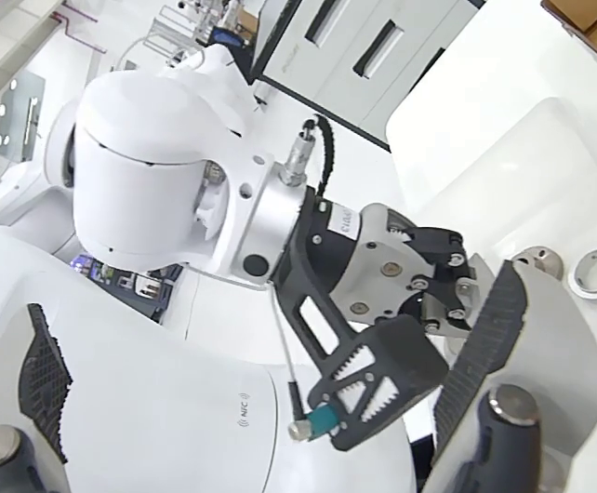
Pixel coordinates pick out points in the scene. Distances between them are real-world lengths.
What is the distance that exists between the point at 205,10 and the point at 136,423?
492.9 cm

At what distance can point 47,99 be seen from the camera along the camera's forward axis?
577.3 cm

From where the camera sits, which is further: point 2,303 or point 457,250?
point 2,303

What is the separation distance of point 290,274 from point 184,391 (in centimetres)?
26.9

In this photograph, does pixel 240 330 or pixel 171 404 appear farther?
pixel 240 330

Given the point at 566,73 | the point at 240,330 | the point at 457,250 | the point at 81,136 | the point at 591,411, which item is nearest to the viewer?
the point at 591,411

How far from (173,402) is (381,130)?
0.856 meters

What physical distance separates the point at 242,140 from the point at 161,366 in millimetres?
285

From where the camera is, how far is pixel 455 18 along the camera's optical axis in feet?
3.039

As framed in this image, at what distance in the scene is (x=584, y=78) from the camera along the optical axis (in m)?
0.481

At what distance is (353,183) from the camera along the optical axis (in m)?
2.574

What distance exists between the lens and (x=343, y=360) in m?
0.194

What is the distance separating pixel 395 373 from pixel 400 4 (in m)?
0.904

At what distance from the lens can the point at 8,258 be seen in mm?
396

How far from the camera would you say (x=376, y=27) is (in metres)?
0.924

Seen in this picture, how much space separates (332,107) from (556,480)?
1026 millimetres

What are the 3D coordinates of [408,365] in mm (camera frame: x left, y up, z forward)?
(-42, -47, 176)

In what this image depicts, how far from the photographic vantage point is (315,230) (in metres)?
0.254

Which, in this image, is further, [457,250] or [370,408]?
[457,250]

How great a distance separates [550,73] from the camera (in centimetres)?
53.1

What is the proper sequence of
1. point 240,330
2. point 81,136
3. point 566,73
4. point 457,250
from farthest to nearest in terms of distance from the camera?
point 240,330 > point 566,73 > point 457,250 > point 81,136

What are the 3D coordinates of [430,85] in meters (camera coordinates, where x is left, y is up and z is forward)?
(-0.217, 0.273, 0.780)

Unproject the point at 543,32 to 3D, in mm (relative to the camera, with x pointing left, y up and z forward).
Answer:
(-301, 266, 568)
